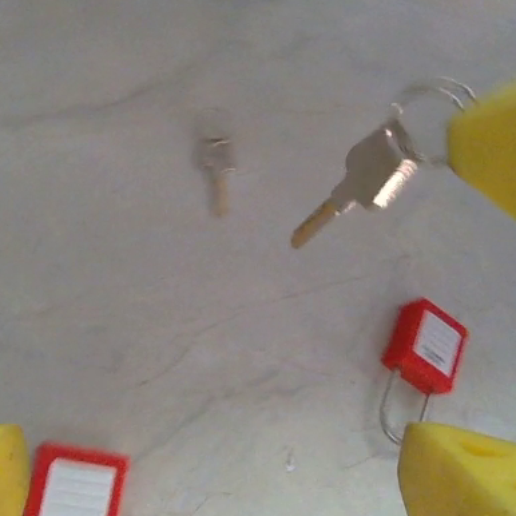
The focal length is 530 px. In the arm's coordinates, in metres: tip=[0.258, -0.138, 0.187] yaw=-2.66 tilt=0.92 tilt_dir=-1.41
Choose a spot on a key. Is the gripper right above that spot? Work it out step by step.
Key: pixel (370, 178)
Spot straight below the gripper: (76, 466)
Gap right in the picture ≈ 0.055 m
Gap up in the picture ≈ 0.075 m
Picture right, in the arm's axes = (cos(yaw), sin(yaw)) = (cos(-2.66), sin(-2.66)) = (-0.886, -0.463)
Picture up, in the arm's axes = (-sin(yaw), cos(yaw)) = (0.463, -0.886)
Move = gap right × picture right + gap up × picture up = 0.055 × (-0.886, -0.463) + 0.075 × (0.463, -0.886) = (-0.014, -0.092) m
Goal = tip + move = (0.258, -0.138) + (-0.014, -0.092) = (0.244, -0.230) m
Length of the move = √((-0.014)² + (-0.092)²) = 0.093 m
Lined up (within 0.02 m)? 0.093 ≥ 0.02, so no
